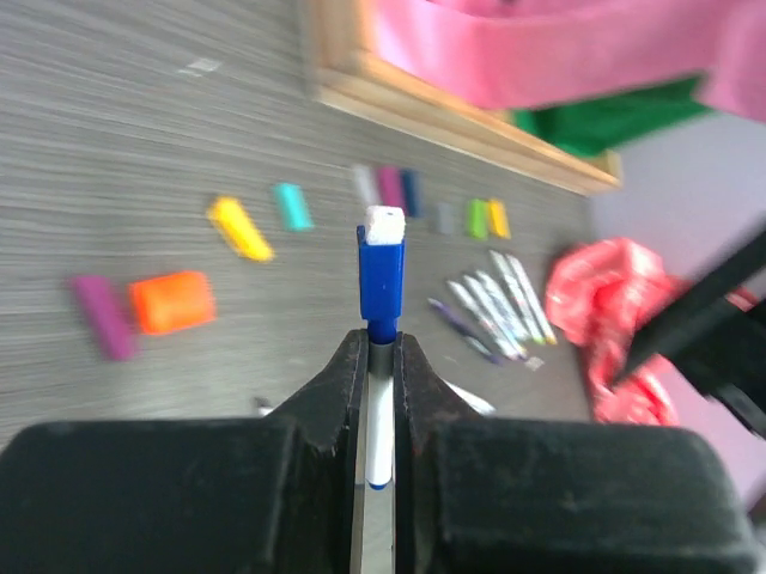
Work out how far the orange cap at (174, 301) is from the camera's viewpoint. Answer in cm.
about 22.8 centimeters

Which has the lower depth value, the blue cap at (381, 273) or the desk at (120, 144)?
the blue cap

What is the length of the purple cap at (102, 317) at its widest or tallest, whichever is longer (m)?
about 0.041 meters

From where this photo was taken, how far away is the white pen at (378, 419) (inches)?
about 5.4 inches

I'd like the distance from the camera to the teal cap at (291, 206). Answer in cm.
about 29.8 centimeters

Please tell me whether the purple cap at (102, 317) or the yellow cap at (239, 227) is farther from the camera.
the yellow cap

